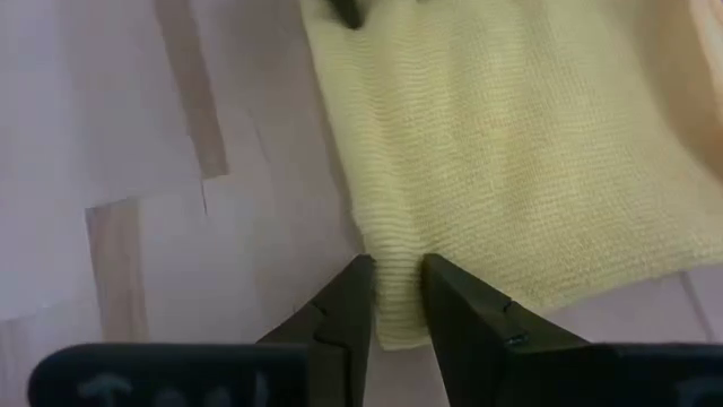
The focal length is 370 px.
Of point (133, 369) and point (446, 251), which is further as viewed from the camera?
point (446, 251)

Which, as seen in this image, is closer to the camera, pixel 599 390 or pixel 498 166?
pixel 599 390

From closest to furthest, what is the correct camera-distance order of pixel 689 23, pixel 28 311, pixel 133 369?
pixel 133 369, pixel 28 311, pixel 689 23

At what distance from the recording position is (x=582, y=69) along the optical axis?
0.380 ft

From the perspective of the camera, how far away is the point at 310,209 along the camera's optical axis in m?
0.10

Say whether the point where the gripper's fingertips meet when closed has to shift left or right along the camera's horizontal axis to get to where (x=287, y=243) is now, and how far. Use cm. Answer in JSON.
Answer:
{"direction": "left", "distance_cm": 3.1}

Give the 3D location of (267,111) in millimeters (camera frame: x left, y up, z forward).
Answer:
(29, 28, 110)

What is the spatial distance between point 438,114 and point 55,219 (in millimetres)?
111

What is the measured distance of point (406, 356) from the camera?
0.323ft

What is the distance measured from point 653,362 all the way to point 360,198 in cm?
7.6

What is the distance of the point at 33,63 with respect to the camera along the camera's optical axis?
0.349ft

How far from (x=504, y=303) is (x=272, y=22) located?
0.11 metres

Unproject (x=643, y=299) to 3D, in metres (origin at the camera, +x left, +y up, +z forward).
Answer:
(-0.084, -0.028, 0.108)

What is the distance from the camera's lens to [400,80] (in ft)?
0.37

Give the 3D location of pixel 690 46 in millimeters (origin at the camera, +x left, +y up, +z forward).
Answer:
(-107, 52, 119)

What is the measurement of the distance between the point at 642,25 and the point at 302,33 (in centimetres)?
11.4

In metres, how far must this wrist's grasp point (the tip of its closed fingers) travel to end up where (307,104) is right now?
0.06

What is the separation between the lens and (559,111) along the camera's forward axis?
0.11 metres

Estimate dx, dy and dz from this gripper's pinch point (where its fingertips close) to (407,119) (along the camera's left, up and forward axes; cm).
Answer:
(-0.3, 4.4, 0.0)

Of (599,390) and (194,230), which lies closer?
(599,390)

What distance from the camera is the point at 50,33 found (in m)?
0.11

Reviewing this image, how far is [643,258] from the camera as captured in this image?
10.0 centimetres

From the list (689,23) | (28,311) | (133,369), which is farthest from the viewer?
(689,23)

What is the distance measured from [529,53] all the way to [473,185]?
0.159 ft

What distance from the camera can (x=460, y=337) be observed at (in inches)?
3.07

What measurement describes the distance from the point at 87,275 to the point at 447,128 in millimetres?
107
